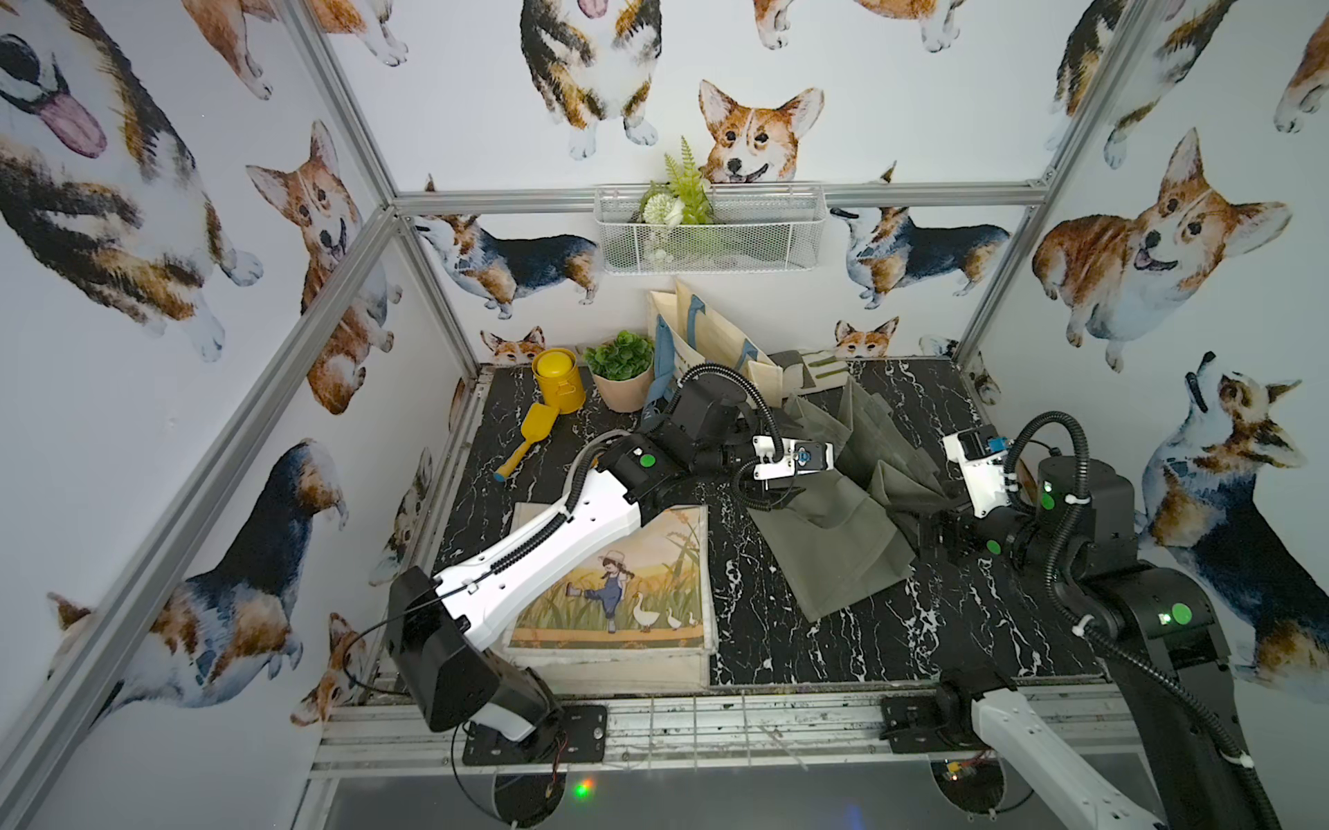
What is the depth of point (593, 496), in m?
0.49
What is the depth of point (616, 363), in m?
1.05
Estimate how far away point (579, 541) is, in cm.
46.5
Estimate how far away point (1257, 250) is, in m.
0.63
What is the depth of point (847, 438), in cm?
78.1
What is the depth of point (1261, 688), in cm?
62.3
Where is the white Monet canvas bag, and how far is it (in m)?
(687, 667), 0.798 m
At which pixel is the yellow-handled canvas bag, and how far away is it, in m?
(652, 595), 0.850 m
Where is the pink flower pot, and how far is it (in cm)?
(615, 393), 107.7 cm
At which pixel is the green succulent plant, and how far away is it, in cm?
(628, 355), 105.0 cm
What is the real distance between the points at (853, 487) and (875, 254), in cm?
59.4
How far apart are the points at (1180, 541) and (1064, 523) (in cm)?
44.7
